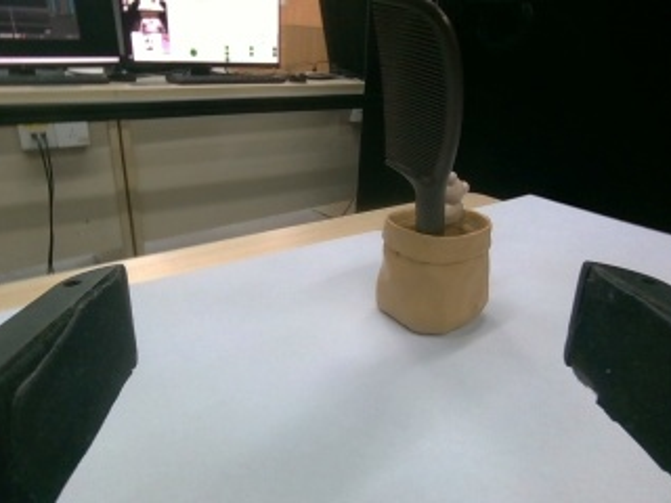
What's the spatial distance between the surface at (87, 346) and the pot at (435, 269) in millimeters?
258 millimetres
Depth-wise, how much farther is the surface at (298, 369) than the surface at (453, 449) in millimeters?
50 millimetres
Need to know if the pot at (435, 269) is further from the camera than the surface at (87, 346). True or false?
true
depth from camera for the surface at (231, 137)
I need it in millimeters.
1526 millimetres
